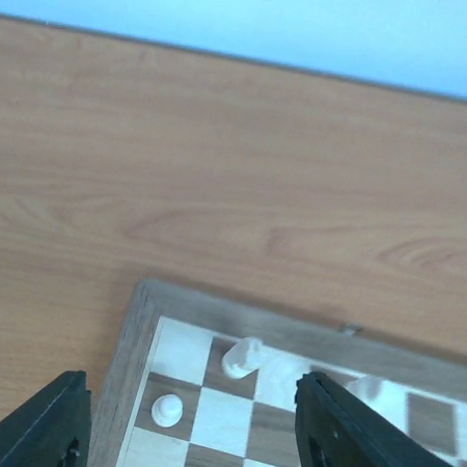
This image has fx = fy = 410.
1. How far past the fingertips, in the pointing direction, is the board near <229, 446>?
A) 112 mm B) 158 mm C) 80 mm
C)
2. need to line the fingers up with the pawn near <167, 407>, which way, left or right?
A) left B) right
A)
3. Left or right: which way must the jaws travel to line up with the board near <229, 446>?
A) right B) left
A)
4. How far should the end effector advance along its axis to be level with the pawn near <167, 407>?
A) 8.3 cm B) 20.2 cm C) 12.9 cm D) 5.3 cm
A)
